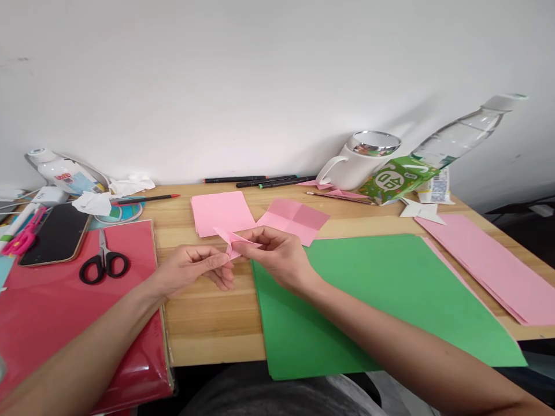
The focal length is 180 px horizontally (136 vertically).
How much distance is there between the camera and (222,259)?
219 millimetres

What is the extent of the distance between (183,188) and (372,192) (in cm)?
40.6

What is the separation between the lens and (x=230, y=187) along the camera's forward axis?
41.1 cm

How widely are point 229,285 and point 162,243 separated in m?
0.161

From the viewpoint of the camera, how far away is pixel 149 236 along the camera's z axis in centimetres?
27.7

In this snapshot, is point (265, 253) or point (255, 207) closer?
point (265, 253)

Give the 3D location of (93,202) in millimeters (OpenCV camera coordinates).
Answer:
(-348, -15, 273)

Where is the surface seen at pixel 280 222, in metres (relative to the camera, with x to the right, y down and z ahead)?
(0.003, 0.036, 0.366)

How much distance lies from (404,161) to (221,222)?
1.150ft

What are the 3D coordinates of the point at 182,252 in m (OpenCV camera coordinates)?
(-0.118, 0.076, 0.210)

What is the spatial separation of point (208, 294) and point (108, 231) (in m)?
0.225

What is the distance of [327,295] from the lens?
21.4 centimetres

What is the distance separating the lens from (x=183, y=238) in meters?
0.301

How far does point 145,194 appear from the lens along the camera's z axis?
0.346 metres

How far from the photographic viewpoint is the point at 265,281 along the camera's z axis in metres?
0.276

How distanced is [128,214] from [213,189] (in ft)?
0.627

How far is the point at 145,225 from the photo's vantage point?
0.941 ft

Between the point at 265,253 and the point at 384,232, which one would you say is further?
the point at 384,232

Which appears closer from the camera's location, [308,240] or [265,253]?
[265,253]

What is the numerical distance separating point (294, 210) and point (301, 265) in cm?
17.2

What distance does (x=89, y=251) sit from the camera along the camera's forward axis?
0.231 m
